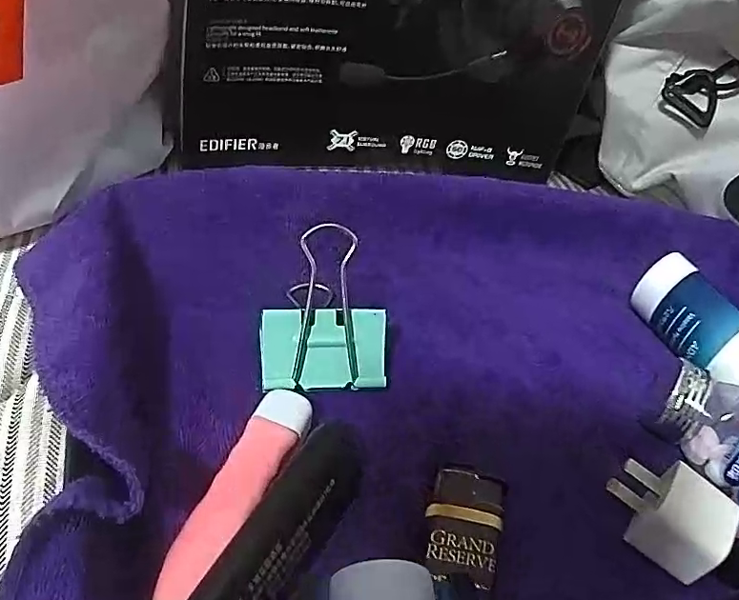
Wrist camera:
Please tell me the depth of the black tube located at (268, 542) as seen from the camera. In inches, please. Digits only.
5.3

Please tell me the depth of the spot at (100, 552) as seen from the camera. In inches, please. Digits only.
4.5

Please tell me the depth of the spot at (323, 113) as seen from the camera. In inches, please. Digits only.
11.2

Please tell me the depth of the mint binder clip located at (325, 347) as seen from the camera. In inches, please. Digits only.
7.5

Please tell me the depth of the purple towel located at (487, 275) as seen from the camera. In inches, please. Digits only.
10.0

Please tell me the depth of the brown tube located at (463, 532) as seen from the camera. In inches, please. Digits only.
6.0

